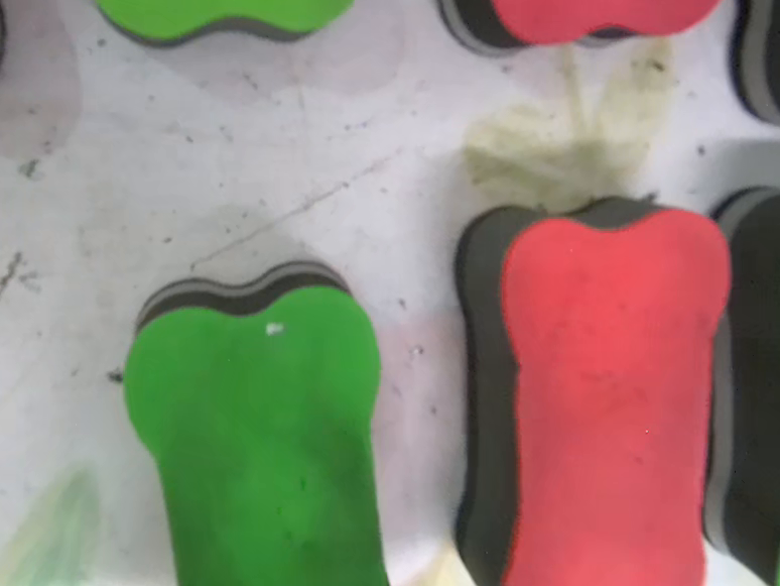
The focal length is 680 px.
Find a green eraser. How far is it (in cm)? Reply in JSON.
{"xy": [272, 498], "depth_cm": 10.7}
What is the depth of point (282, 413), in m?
0.104
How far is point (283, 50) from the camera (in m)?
0.112
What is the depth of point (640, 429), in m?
0.114
